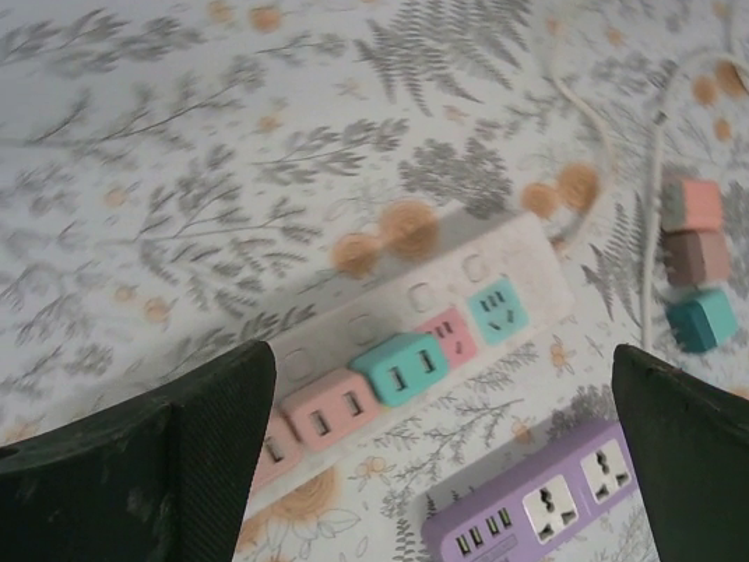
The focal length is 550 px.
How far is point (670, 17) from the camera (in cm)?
48.6
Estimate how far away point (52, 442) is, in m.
0.080
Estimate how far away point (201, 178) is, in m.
0.324
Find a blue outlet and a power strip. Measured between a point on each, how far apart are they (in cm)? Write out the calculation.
Blue outlet: at (408, 361), depth ~ 28.0 cm
Power strip: at (523, 513), depth ~ 34.6 cm
Gap in the image plane ~ 12.7 cm
Depth gap = 34.6 - 28.0 = 6.6 cm
Distance = sqrt(gap in the image plane**2 + depth gap**2) = sqrt(12.7**2 + 6.6**2) = 14.3 cm
